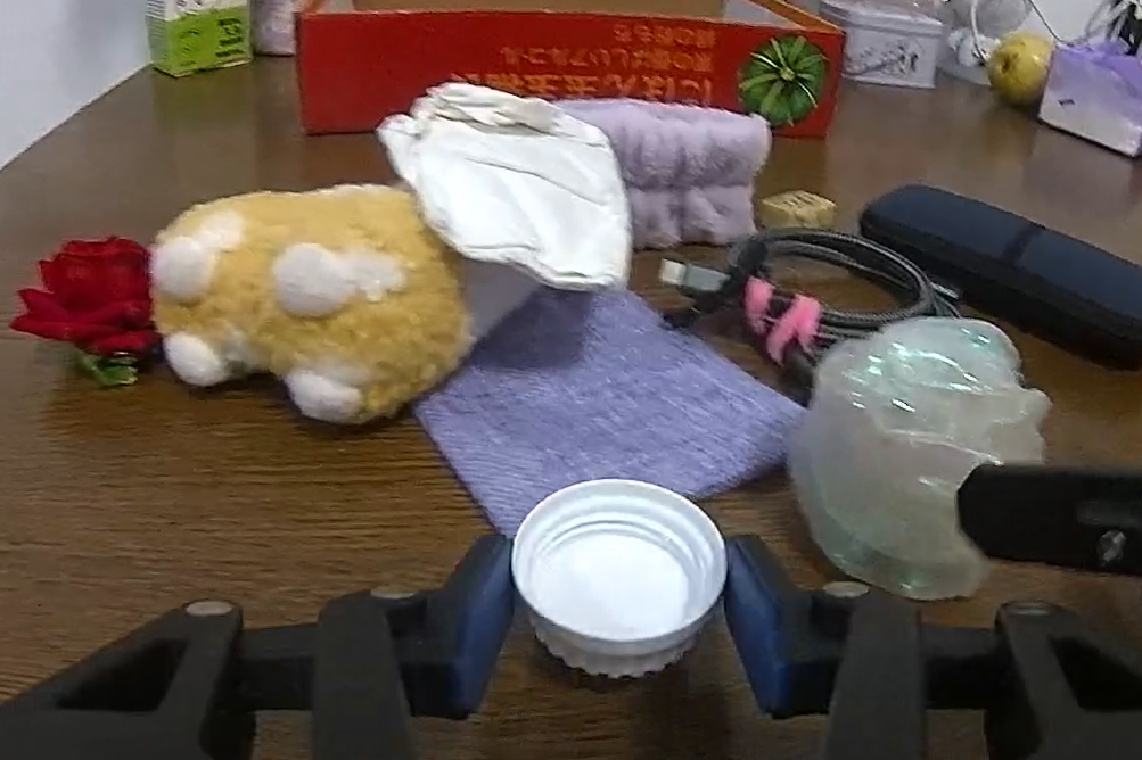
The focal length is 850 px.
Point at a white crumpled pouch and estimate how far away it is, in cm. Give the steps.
Location: (514, 198)
Edges: (377, 135), (631, 222)
Apparent size = √((631 − 377)² + (222 − 135)²) = 268 px
Real size ≈ 7.9 cm
Depth = focal length × real size ÷ apparent size = 850 × 7.9 ÷ 268 = 25.1 cm
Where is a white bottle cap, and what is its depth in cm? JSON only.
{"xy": [618, 579], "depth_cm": 14.3}
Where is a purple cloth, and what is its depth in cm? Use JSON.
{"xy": [605, 403], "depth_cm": 24.1}
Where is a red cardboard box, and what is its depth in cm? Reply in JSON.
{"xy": [565, 67], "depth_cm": 46.2}
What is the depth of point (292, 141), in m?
0.448
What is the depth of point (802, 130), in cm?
51.2
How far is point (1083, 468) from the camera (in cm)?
13.2
